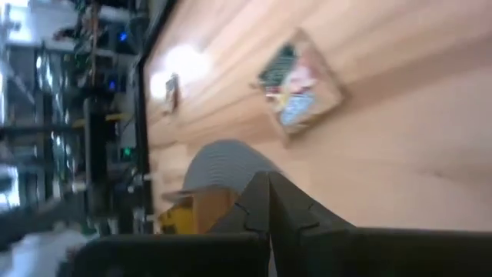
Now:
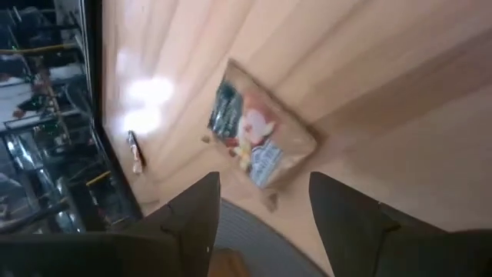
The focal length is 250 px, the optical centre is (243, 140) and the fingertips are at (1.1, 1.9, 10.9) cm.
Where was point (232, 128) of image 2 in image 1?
[280, 79]
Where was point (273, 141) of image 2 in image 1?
[311, 92]
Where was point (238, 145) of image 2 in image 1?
[280, 92]
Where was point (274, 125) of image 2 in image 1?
[316, 81]
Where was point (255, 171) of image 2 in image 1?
[286, 113]
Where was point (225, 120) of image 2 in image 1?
[276, 73]
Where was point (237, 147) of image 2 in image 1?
[278, 94]
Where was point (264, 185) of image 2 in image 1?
[289, 124]
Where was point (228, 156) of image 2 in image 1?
[266, 102]
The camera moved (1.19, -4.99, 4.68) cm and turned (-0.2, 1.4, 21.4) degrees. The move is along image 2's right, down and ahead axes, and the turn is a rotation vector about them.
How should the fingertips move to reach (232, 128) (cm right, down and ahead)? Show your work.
Match in image 1: (280, 79)
Lens distortion: small
Without the rotation = (280, 79) rotated by (0.2, -1.4, -21.4) degrees = (249, 70)
Disparity in y = 70 − 128 = -58 px
Pixels from centre = 70 − 140 = -70 px
Depth = (focal length × move down − pixels from centre × move ahead) / disparity = (250 × (-4.99) − (-70) × 4.68) / (-58) = (-1247.5 − (-327.6)) / (-58) = -919.9 / (-58) = 15.9 cm
Right of the camera = (x − centre x) × depth / focal length = (232 − 243) × 15.9 / 250 = -0.7 cm
Down from the camera = (y − centre y) × depth / focal length = (128 − 140) × 15.9 / 250 = -0.8 cm
Offset = (right, down, depth) − fingertips = (-0.7, -0.8, 15.9) − (1.1, 1.9, 10.9) = (-1.8, -2.7, 5.0) cm
Between the fingers? no
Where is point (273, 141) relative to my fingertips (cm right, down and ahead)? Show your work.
Match in image 1: (311, 92)
Lens distortion: small
Without the rotation = (311, 92) rotated by (0.2, -1.4, -21.4) degrees = (282, 71)
Disparity in y = 71 − 141 = -70 px
Pixels from centre = 71 − 140 = -69 px
Depth = (focal length × move down − pixels from centre × move ahead) / disparity = (250 × (-4.99) − (-69) × 4.68) / (-70) = (-1247.5 − (-322.92)) / (-70) = -924.58 / (-70) = 13.2 cm
Right of the camera = (x − centre x) × depth / focal length = (273 − 243) × 13.2 / 250 = 1.6 cm
Down from the camera = (y − centre y) × depth / focal length = (141 − 140) × 13.2 / 250 = 0.1 cm
Offset = (right, down, depth) − fingertips = (1.6, 0.1, 13.2) − (1.1, 1.9, 10.9) = (0.5, -1.8, 2.3) cm
Between the fingers? no
